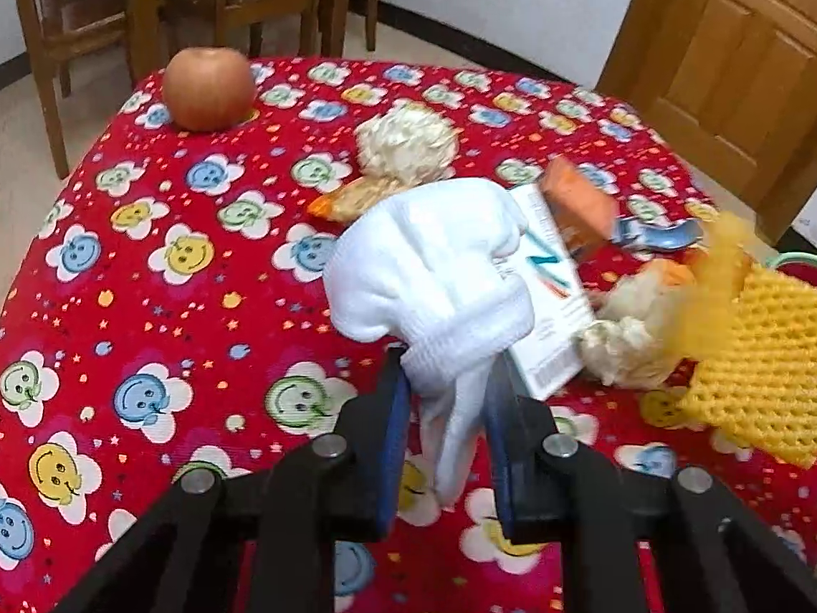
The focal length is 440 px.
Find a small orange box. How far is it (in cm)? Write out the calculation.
Position in the image: (585, 213)
Edge pixels: (547, 164), (605, 242)
Size in pixels = √((605 - 547)² + (242 - 164)²) = 97 px
Actual size ≈ 5.3 cm
Depth = focal length · actual size / size in pixels = 440 · 5.3 / 97 = 24.0 cm
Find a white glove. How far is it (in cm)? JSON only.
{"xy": [411, 271], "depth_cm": 10.7}
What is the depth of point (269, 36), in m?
1.71
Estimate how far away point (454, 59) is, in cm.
189.7
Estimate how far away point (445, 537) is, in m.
0.14
